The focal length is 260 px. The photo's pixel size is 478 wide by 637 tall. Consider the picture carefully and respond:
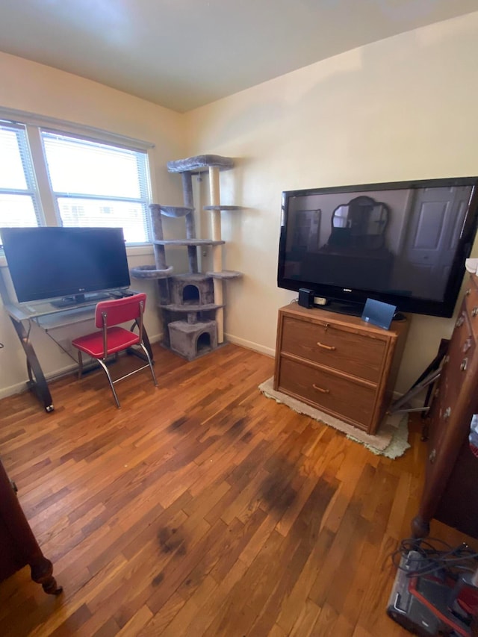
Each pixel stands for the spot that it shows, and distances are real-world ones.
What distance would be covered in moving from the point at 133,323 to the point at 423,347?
8.58 feet

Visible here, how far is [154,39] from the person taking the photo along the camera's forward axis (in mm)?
1660

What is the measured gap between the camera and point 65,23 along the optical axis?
1.52 meters

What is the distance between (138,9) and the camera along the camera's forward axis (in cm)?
142

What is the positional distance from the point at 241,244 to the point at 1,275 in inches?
79.7

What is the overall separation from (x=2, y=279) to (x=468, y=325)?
2.91m

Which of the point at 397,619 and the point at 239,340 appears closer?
the point at 397,619

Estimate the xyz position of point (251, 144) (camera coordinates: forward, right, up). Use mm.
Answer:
(2410, 114, 1603)

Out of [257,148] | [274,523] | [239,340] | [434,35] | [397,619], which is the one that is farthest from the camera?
[239,340]

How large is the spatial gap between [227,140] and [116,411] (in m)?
2.66

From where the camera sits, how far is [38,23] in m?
1.51

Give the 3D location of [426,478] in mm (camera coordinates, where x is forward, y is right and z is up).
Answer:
(1199, 858, -733)

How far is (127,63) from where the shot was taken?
191cm

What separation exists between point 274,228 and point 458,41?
151 centimetres

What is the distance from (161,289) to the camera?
290 cm

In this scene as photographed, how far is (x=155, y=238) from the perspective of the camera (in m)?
2.65

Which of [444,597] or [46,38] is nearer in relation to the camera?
[444,597]

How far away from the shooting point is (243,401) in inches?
82.2

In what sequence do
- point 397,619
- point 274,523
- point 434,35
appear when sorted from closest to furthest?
point 397,619 → point 274,523 → point 434,35

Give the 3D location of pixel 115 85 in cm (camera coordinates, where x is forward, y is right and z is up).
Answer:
(223, -105, 199)

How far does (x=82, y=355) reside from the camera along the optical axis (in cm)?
255

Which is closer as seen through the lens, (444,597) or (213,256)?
(444,597)

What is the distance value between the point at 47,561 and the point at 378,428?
6.03 ft
